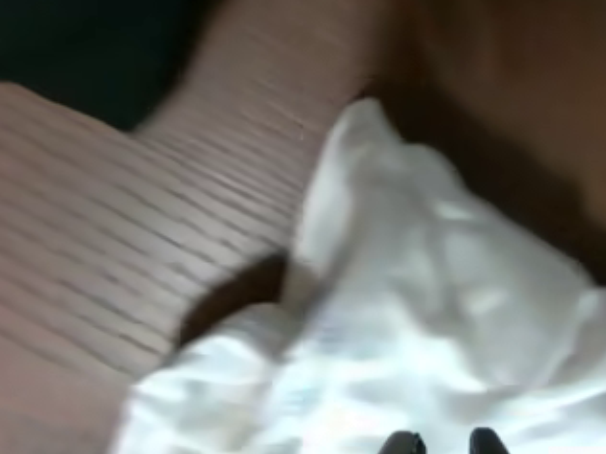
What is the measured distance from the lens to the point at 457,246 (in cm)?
16.4

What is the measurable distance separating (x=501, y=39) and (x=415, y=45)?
23 millimetres

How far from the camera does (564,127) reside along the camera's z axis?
16.0 cm

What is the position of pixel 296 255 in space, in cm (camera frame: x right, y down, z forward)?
(-0.1, 0.8, 17.3)

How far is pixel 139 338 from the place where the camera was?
0.188 m

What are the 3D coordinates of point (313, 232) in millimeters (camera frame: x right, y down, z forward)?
(3, 2, 170)

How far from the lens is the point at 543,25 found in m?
0.154

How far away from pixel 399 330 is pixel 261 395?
0.045 m

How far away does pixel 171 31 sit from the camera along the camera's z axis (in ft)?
0.528

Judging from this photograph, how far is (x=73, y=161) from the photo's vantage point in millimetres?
176

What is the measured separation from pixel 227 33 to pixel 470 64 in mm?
62

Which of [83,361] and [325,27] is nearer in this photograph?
[325,27]

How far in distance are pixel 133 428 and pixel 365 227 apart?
0.090 meters

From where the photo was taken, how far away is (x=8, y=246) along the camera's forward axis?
18.4 cm

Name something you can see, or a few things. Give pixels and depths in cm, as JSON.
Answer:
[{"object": "white fabric", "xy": [445, 317], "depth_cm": 16.4}]

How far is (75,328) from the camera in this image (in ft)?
0.618
